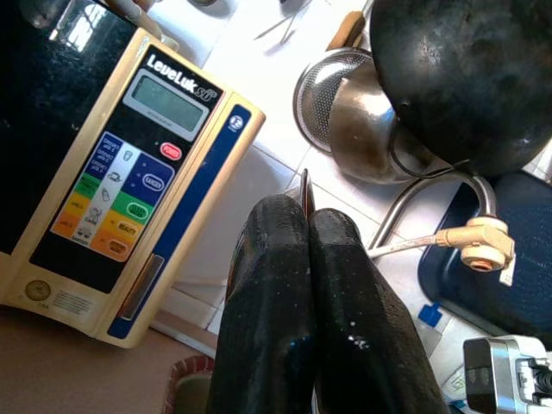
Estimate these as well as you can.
Compare pixel 372,17 with pixel 12,157: which one is closer to the camera? pixel 12,157
Which has the larger depth value, pixel 150,276 or pixel 329,210? pixel 150,276
is pixel 511,209 nearer to camera compared to pixel 88,55
Write 1 for yes and 0 for no. 0
Distance of pixel 17,32 from the lens? 272 mm
Please estimate how far pixel 12,157 lies from pixel 329,210. 302 mm
